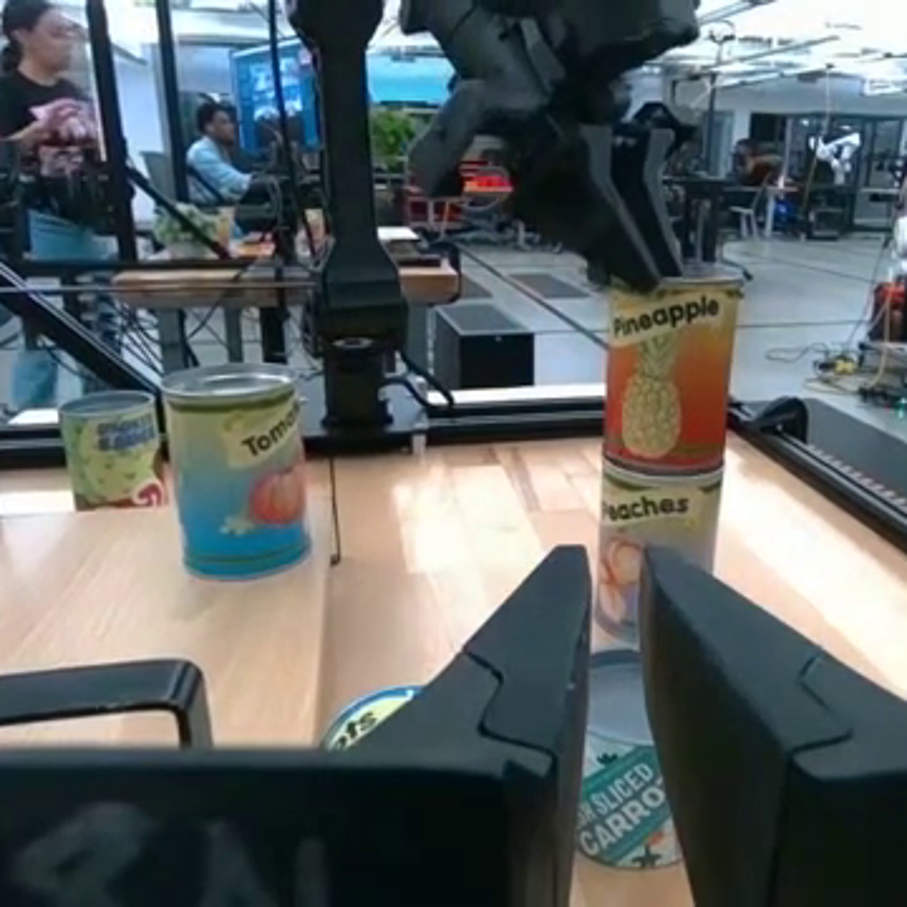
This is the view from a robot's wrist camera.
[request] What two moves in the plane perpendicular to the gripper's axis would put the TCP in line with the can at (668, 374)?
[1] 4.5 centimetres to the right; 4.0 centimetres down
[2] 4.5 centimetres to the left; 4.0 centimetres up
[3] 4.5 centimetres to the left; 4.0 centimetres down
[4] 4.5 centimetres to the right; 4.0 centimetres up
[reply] 1
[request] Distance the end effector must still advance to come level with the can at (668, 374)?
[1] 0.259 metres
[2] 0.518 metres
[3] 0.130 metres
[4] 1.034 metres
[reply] 1
